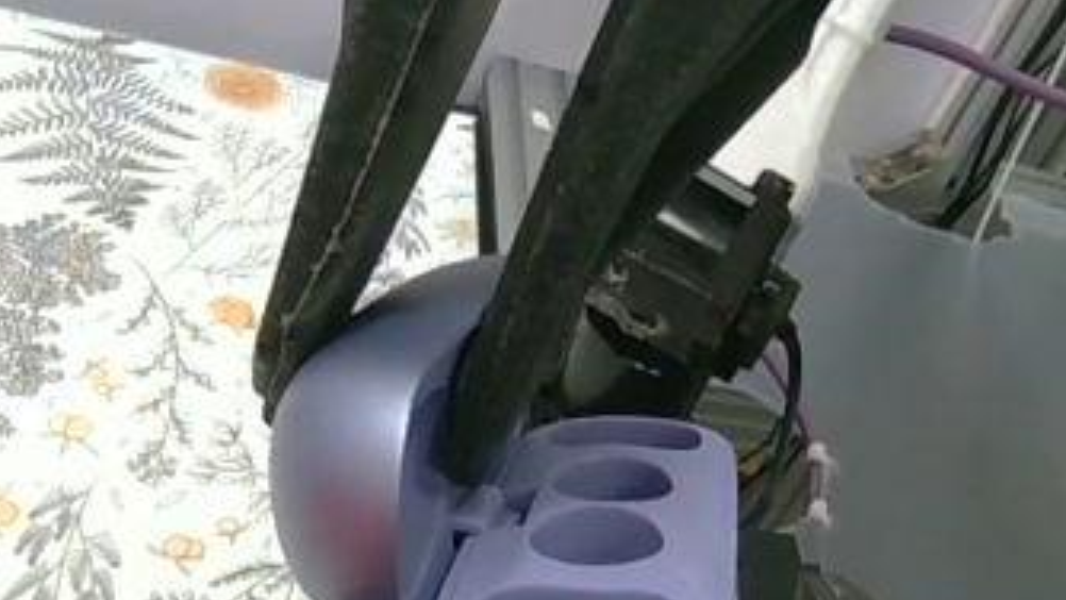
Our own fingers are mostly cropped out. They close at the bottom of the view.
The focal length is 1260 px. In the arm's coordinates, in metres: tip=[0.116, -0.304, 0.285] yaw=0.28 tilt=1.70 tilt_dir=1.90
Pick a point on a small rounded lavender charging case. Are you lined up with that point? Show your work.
Small rounded lavender charging case: at (566, 595)
Spot straight below the gripper: (624, 590)
Gap right in the image ≈ -0.013 m
Gap up in the image ≈ -0.023 m
Image right, in the arm's axes = (cos(yaw), sin(yaw)) = (cos(0.28), sin(0.28)) = (0.961, 0.276)
Image up, in the arm's axes = (-sin(yaw), cos(yaw)) = (-0.276, 0.961)
Move = gap right × image right + gap up × image up = -0.013 × (0.961, 0.276) + (-0.023) × (-0.276, 0.961) = (-0.006, -0.026) m
Goal = tip + move = (0.116, -0.304) + (-0.006, -0.026) = (0.110, -0.330) m
Length of the move = √((-0.006)² + (-0.026)²) = 0.027 m
Lined up (within 0.02 m)? 0.027 ≥ 0.02, so no
